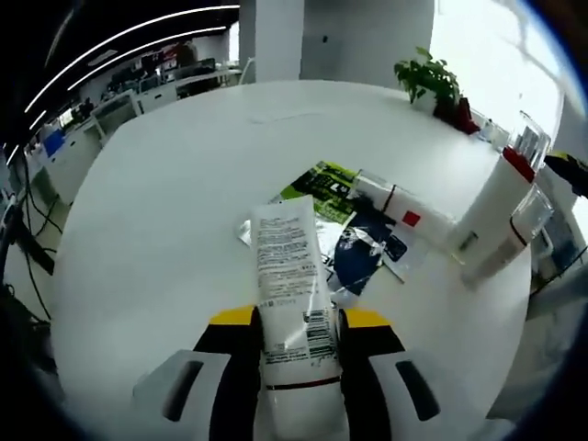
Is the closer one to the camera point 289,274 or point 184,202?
point 289,274

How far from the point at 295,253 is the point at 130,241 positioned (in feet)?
0.60

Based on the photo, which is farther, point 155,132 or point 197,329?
point 155,132

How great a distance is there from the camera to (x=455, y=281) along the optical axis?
141mm

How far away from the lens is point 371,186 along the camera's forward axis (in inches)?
7.15

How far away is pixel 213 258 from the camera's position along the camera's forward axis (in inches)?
5.95

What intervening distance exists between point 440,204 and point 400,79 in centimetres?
93.4

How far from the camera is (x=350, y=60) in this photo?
2.08m

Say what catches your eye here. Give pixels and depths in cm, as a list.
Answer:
- soft white printed plastic tube (291,276): 11.1 cm

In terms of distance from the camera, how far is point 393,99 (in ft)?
2.53

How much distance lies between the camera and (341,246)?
15.9 centimetres

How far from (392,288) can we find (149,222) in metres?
0.25

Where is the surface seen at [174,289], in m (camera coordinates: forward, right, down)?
(0.128, -0.101, 0.056)

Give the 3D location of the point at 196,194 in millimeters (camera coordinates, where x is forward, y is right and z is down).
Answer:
(203, -118, -30)

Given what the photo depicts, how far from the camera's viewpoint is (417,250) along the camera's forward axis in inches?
6.45

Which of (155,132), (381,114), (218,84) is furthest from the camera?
(218,84)

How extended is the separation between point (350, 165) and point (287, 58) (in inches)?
113.72

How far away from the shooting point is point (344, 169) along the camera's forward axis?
24.6 cm
